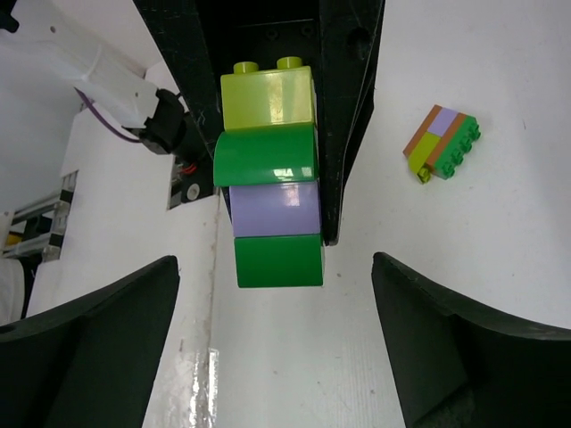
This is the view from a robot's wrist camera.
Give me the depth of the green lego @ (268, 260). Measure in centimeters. Roughly 13.1 centimeters.
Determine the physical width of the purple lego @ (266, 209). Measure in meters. The purple lego @ (266, 209): about 0.018 meters.
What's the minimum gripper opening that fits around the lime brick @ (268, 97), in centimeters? Approximately 1.8 centimeters.
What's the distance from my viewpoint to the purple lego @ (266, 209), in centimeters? The depth is 12.6 centimeters.
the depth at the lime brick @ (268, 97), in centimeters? Looks like 12.0 centimeters.
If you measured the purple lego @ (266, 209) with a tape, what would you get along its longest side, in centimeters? Best guess, 3.2 centimeters.
